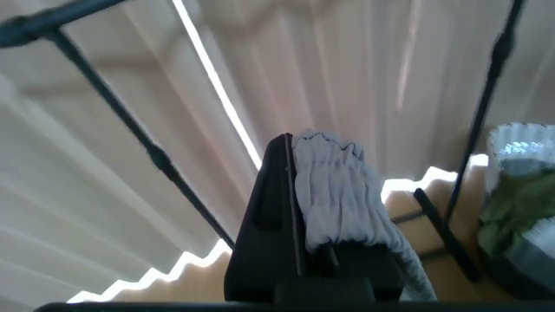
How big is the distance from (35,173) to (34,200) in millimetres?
123

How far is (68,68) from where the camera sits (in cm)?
59.5

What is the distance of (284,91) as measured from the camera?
29.46 inches

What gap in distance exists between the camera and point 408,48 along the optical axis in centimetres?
73.2

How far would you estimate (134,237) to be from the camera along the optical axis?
3.588ft

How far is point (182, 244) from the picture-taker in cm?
119.7

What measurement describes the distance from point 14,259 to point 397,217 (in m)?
1.48

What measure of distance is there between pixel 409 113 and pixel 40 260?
1.45 metres

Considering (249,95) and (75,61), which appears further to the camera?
(249,95)

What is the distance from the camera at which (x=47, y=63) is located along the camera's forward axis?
57.4 centimetres

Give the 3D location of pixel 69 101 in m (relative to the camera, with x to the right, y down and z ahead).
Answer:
(-0.466, -0.121, 0.639)

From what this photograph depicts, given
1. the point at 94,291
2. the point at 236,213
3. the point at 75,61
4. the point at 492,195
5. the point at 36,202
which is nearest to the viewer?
the point at 75,61

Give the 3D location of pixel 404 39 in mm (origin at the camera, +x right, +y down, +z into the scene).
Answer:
(329, -293, 711)

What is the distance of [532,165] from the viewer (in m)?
0.84

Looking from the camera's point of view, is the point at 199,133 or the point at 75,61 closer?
the point at 75,61

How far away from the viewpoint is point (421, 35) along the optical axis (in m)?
0.71

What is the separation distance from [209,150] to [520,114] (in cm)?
111.3

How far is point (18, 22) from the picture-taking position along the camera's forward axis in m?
0.36

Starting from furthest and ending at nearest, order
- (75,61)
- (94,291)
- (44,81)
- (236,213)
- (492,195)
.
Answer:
(94,291) → (236,213) → (492,195) → (44,81) → (75,61)

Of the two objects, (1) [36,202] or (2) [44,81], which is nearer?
(2) [44,81]

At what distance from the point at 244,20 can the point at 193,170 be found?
47.6 cm

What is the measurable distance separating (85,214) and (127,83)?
55.7 centimetres

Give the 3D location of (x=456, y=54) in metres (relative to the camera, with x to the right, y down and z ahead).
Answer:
(0.500, -0.278, 0.770)
